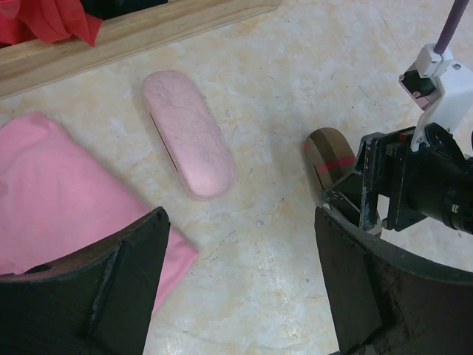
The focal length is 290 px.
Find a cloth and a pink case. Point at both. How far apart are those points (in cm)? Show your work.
Cloth: pixel (63, 203), depth ≈ 27.5 cm
Pink case: pixel (188, 129), depth ≈ 31.5 cm
Gap in the image plane ≈ 13.7 cm
Depth gap = 31.5 − 27.5 = 4.0 cm
Straight-line distance = √(gap in the image plane² + depth gap²) = √(13.7² + 4.0²) = 14.3 cm
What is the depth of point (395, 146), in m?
0.24
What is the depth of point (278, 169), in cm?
37.4
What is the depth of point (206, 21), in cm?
37.9
